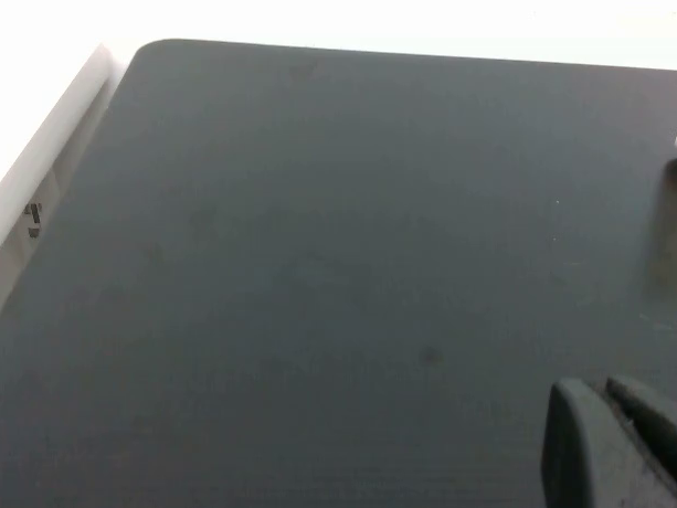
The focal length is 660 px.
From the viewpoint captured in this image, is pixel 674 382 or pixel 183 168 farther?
pixel 183 168

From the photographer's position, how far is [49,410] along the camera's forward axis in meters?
0.290

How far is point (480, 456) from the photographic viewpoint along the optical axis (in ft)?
0.921

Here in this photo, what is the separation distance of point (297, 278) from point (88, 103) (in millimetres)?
291

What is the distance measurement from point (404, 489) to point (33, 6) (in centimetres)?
54.0

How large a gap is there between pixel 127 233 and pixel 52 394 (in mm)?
115

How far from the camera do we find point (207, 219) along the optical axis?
398 millimetres

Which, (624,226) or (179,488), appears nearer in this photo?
(179,488)

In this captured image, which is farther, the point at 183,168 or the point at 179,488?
the point at 183,168

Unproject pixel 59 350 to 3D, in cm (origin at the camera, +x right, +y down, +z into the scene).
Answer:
(-13.1, 4.6, 31.6)

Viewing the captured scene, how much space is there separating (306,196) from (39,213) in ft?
0.636

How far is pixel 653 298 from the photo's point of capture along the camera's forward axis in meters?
0.360

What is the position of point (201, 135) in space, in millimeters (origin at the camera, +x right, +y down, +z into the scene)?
(-97, -84, 473)

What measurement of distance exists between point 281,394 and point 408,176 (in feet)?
0.646

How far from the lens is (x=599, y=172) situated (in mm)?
455

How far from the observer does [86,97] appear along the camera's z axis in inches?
21.39

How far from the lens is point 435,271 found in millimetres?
370

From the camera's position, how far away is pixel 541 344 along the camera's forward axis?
1.087 feet

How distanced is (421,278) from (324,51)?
0.305 metres

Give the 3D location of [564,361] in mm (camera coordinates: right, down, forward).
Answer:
(109, 52, 323)

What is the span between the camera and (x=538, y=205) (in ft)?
1.384

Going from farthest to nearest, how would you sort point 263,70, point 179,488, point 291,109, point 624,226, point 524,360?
1. point 263,70
2. point 291,109
3. point 624,226
4. point 524,360
5. point 179,488

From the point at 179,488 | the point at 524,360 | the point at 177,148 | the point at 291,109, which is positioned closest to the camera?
the point at 179,488
